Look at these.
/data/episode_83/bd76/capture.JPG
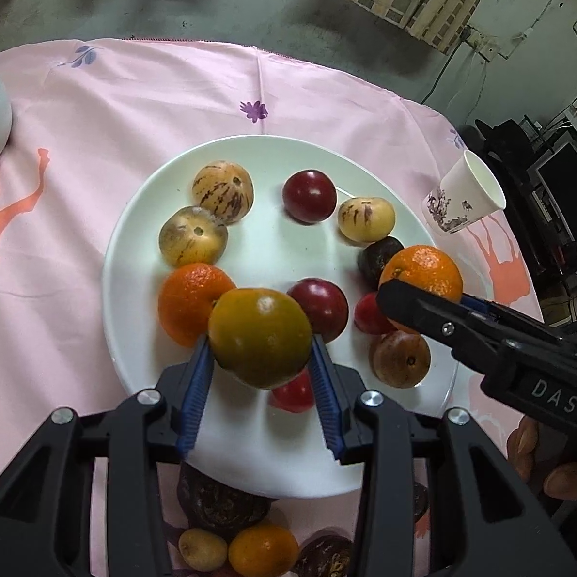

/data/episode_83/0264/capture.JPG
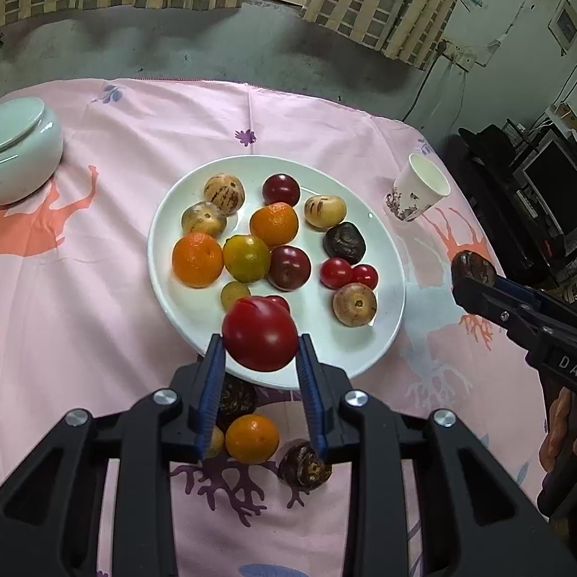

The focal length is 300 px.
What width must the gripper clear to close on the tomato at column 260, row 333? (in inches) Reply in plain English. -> From the image, the width of the tomato at column 260, row 333 is estimated at 1.2 inches.
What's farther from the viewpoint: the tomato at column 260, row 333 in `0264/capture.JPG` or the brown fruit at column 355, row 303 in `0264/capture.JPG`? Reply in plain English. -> Comparing the tomato at column 260, row 333 in `0264/capture.JPG` with the brown fruit at column 355, row 303 in `0264/capture.JPG`, the object at greater depth is the brown fruit.
